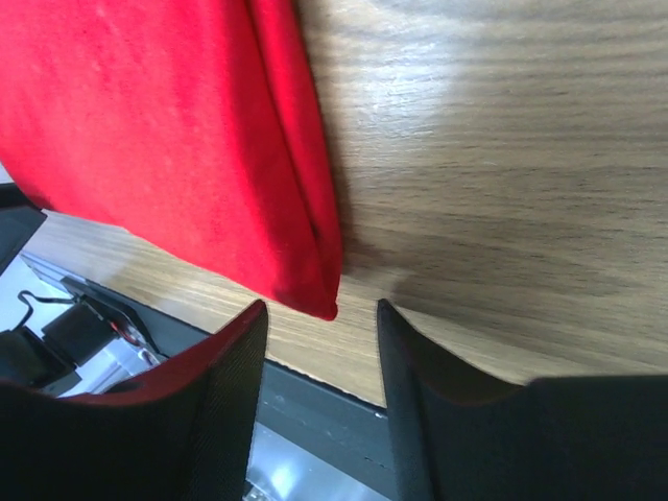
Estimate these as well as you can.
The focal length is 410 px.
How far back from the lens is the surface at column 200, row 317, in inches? 12.1 in
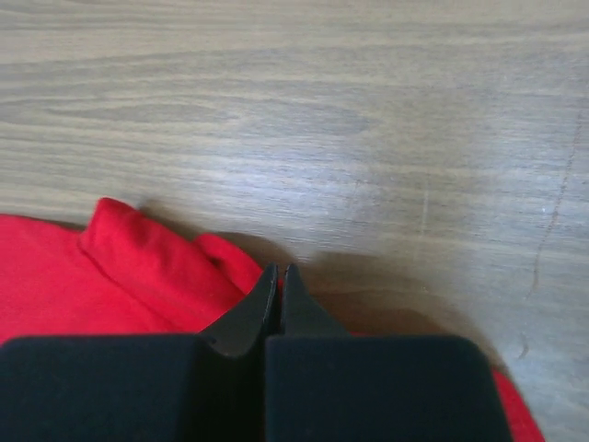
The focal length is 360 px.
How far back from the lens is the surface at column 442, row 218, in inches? 5.8 in
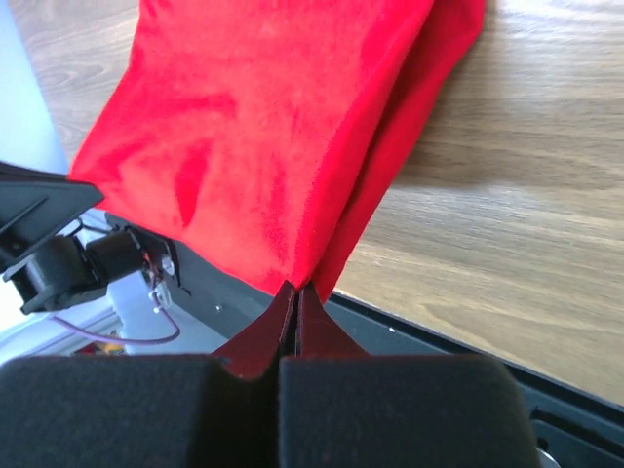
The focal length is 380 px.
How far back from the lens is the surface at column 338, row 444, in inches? 1.2 in
